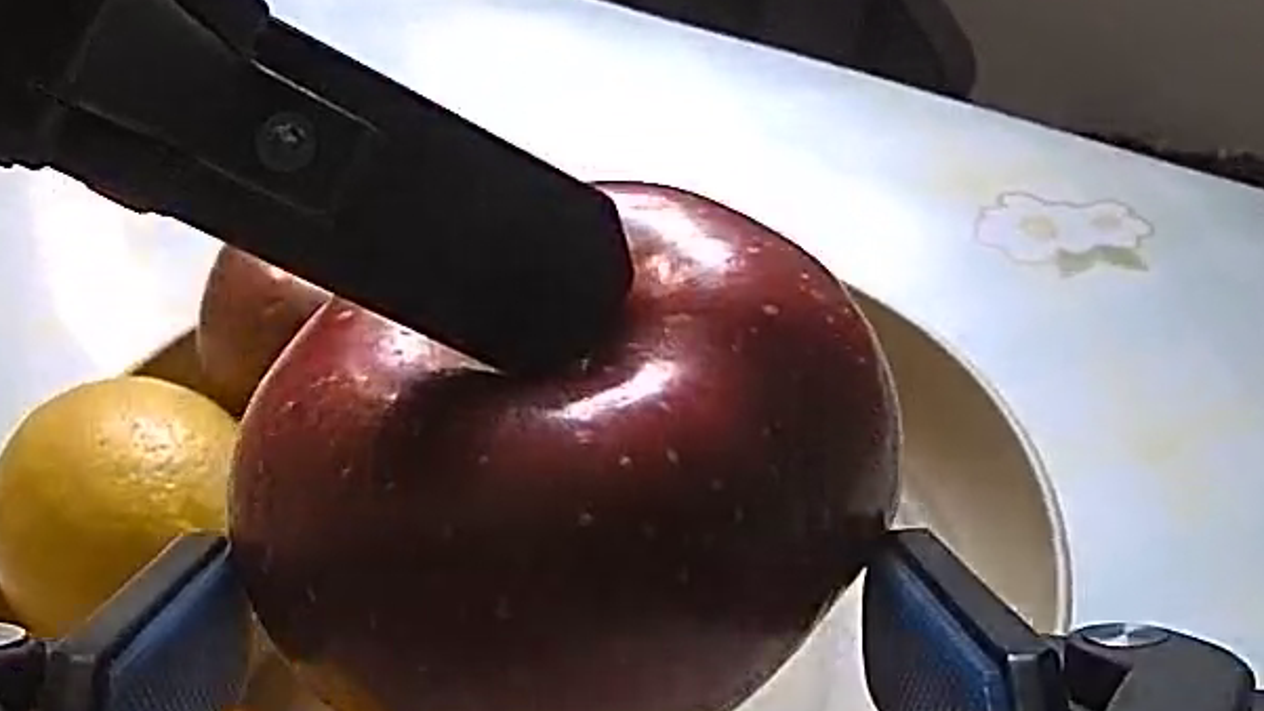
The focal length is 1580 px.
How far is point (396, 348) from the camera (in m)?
0.127
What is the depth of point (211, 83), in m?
0.101
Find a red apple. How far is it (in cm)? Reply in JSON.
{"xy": [552, 575], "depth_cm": 11.7}
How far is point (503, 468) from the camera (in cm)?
11.8
